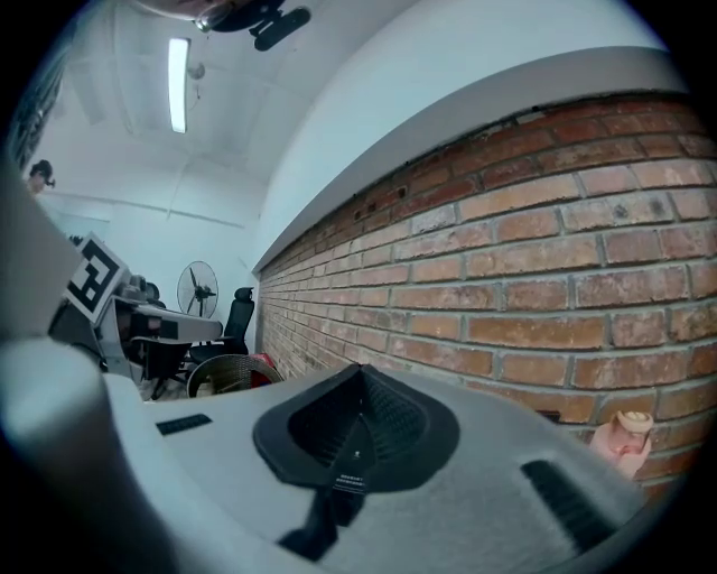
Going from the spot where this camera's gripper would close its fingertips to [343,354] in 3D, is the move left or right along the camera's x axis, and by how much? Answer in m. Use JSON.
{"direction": "left", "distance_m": 0.051}

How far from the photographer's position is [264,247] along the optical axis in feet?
4.38

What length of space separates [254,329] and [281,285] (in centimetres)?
141.2

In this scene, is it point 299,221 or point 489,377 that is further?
point 299,221

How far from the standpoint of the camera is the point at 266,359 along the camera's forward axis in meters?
1.25

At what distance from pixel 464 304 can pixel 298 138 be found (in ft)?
6.13

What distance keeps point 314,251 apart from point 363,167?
506mm

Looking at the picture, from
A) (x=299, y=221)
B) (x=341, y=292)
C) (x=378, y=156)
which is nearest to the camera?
(x=378, y=156)

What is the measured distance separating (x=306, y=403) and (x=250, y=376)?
3.903ft

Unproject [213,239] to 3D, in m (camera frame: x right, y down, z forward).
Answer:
(-2.169, -0.641, 1.983)

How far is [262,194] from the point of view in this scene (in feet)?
8.20

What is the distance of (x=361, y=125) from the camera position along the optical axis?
15.51 inches

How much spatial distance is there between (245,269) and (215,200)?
1.25m

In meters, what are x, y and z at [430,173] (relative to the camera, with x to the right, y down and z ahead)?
(0.176, -0.276, 0.365)

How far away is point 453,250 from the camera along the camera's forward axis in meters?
0.31

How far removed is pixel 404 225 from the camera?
0.42 metres

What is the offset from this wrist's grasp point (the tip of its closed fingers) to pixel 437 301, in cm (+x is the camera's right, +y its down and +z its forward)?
(16.2, -1.6, 21.8)

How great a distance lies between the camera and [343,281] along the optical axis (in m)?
0.59

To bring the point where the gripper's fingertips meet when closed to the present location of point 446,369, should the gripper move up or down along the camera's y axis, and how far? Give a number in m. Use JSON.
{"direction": "down", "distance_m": 0.114}

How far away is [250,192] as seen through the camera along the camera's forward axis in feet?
7.77

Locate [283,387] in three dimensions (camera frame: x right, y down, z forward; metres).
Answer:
(-0.041, 0.056, 0.078)

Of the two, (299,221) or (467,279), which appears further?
(299,221)

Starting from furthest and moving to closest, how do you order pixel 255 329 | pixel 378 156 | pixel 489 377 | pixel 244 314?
pixel 255 329 > pixel 244 314 > pixel 378 156 > pixel 489 377

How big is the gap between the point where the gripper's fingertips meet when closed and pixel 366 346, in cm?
37.6

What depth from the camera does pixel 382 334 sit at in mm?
422

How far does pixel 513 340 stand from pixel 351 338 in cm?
42.0

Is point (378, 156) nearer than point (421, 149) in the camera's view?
No
